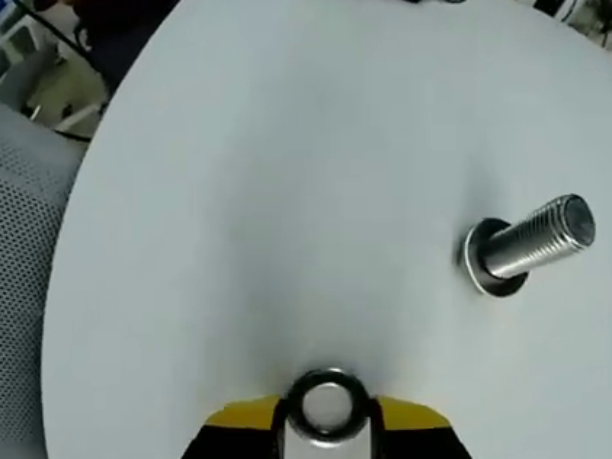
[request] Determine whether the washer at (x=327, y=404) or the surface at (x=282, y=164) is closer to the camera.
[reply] I'd say the washer at (x=327, y=404).
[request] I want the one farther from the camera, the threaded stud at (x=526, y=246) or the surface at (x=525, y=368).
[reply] The surface at (x=525, y=368) is further.
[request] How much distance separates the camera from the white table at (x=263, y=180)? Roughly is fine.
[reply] Depth: 15 cm.
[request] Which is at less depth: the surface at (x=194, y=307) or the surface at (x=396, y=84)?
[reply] The surface at (x=194, y=307) is closer.
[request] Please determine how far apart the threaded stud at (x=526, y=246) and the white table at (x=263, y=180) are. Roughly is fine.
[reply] Straight line: 12 cm.
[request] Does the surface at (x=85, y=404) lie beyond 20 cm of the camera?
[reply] nope
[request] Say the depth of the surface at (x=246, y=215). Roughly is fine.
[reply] I'd estimate 15 cm.
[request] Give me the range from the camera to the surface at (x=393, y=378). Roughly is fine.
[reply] 12 cm, roughly.
